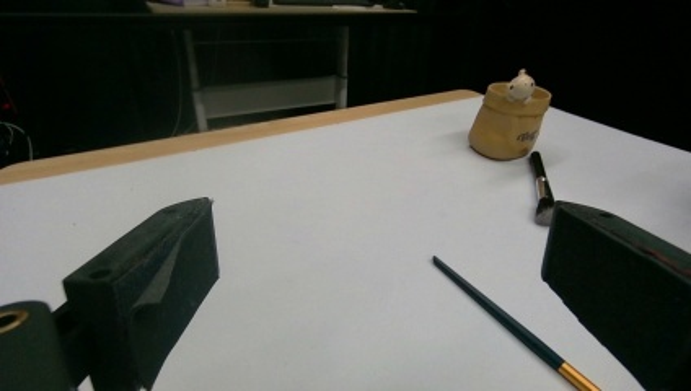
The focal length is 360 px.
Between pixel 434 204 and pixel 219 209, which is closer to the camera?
pixel 219 209

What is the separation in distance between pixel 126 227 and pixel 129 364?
11.09 inches

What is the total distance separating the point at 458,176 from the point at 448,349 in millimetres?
229

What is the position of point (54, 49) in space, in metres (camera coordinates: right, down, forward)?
(-1.136, -0.571, 1.368)

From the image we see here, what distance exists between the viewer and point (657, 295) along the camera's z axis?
0.214 ft

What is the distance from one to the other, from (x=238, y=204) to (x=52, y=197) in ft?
0.56

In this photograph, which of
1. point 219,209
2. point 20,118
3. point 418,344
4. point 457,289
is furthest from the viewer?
point 20,118

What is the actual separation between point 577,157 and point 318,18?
962mm

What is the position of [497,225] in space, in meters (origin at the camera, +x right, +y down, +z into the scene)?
(0.142, 0.028, 0.332)

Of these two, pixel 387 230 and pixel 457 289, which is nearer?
pixel 457 289

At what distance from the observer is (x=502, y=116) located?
1.359 ft

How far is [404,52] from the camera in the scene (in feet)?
6.64

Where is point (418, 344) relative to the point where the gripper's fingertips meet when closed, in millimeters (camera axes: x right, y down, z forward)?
(35, 86, 108)

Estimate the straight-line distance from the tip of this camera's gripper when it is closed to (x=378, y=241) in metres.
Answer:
0.19

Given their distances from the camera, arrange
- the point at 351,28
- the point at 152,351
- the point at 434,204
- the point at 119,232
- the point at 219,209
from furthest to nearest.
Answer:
the point at 351,28
the point at 434,204
the point at 219,209
the point at 119,232
the point at 152,351

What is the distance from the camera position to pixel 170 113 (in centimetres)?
167.7

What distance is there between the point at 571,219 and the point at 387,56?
2.12 metres

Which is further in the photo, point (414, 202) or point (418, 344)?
point (414, 202)

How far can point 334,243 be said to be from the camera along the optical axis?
0.30 meters

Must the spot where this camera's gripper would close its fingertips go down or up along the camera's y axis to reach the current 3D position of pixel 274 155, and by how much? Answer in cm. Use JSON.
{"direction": "up", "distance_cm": 5.6}

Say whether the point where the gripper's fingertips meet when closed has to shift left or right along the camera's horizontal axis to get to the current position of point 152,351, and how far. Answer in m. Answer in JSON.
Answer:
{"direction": "left", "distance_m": 0.046}

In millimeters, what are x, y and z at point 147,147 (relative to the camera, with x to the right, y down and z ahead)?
(-264, -65, 467)

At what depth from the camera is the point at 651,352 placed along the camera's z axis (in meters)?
0.07

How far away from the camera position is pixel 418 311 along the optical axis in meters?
0.24

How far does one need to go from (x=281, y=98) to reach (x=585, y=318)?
1871 millimetres

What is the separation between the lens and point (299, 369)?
0.20 metres

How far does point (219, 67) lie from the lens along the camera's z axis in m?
1.64
